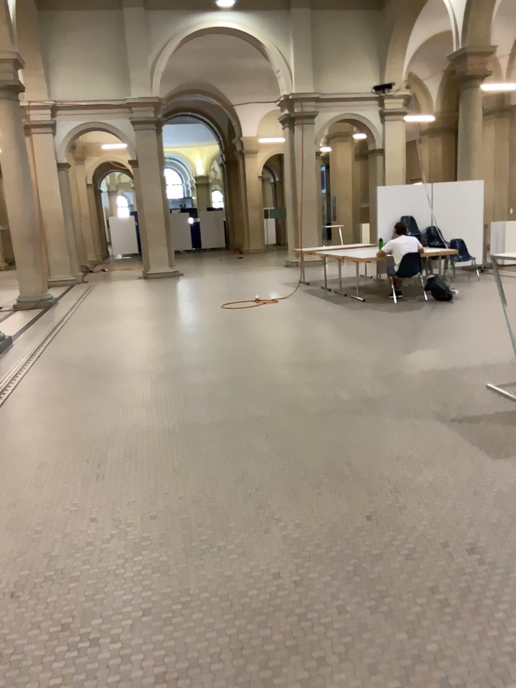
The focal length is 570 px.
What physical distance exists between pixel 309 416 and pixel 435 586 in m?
2.04

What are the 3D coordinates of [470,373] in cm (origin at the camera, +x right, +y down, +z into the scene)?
(186, 32, 493)

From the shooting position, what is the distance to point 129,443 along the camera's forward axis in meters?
3.97

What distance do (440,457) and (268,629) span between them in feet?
5.69

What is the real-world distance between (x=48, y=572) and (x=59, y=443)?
1.61m

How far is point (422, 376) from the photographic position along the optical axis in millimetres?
4977

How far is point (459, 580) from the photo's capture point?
7.55 ft

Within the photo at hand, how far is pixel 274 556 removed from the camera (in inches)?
101

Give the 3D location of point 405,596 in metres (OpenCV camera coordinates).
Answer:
(0.59, 1.03, 2.23)

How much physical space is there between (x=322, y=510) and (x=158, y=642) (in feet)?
3.65

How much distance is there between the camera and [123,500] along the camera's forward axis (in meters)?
3.16

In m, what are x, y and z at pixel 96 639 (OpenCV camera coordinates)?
(-0.60, 1.14, 2.12)

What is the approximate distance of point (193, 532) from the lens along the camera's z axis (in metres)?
2.80

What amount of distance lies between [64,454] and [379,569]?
7.71 feet

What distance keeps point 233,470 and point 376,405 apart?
4.76 feet

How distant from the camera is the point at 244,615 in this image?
2199 mm

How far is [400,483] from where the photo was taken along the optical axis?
314 centimetres

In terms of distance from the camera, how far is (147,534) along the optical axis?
9.18 feet
